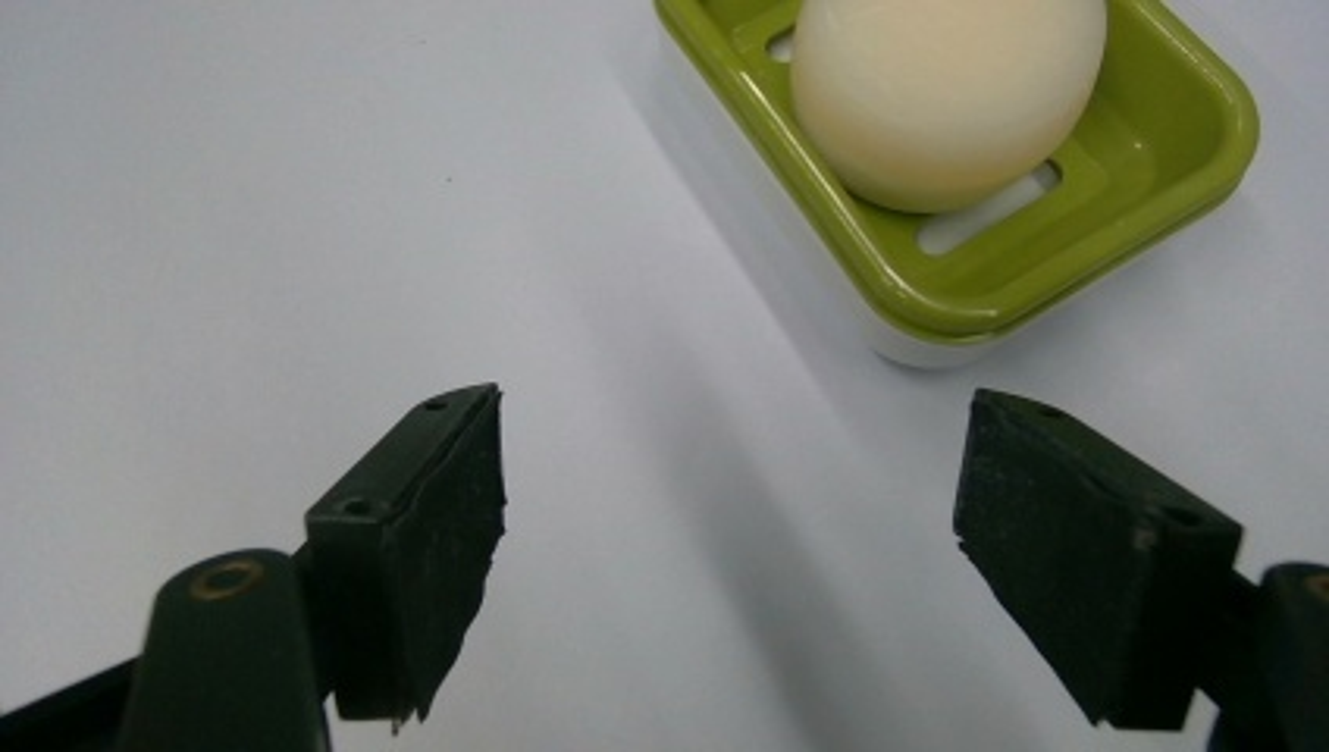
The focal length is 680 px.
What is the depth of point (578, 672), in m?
0.161
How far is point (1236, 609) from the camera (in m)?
0.061
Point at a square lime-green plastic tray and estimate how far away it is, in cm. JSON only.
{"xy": [1151, 161], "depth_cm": 16.0}
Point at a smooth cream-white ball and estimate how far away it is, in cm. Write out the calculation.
Pixel: (945, 86)
Endpoints: (794, 106), (1082, 106)
Size in the image = 1082 - 794 = 288 px
True size: about 5.9 cm
Distance = focal length * true size / size in the image = 680 * 5.9 / 288 = 13.9 cm
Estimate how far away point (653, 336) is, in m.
0.180
